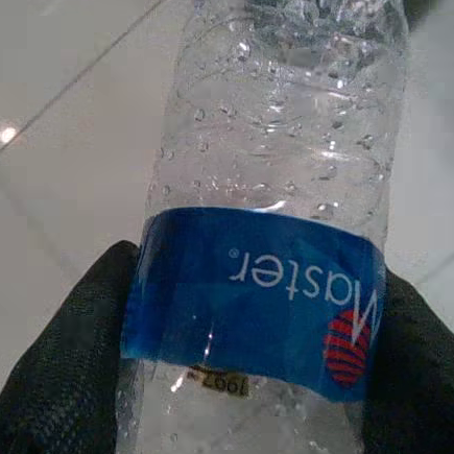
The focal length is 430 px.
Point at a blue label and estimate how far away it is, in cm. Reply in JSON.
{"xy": [273, 295], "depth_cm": 6.6}
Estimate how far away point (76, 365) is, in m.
0.064
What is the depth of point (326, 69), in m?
0.089
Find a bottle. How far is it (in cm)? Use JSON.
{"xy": [253, 318], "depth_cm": 6.5}
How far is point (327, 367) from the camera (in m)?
0.067
